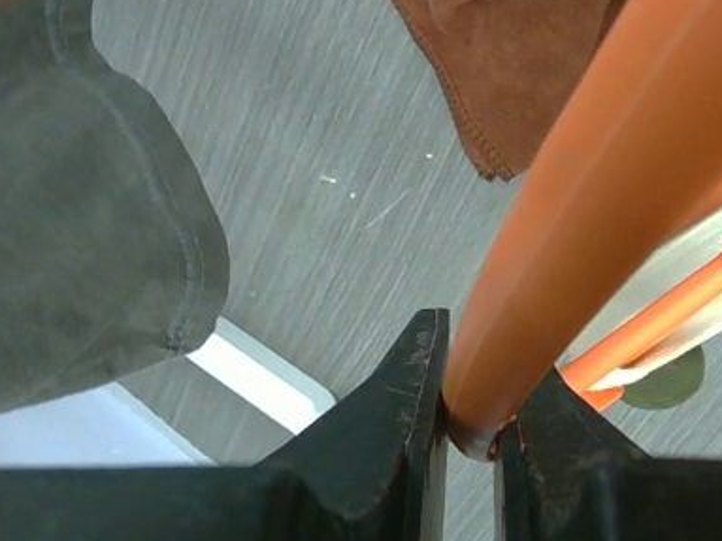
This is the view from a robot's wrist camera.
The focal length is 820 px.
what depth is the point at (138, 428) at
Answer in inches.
25.0 inches
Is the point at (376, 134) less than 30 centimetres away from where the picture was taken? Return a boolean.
false
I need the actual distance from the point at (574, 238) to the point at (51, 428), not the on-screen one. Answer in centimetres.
64.3 centimetres
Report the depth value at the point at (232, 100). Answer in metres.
0.493 metres
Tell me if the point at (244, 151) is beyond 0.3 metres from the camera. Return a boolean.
true
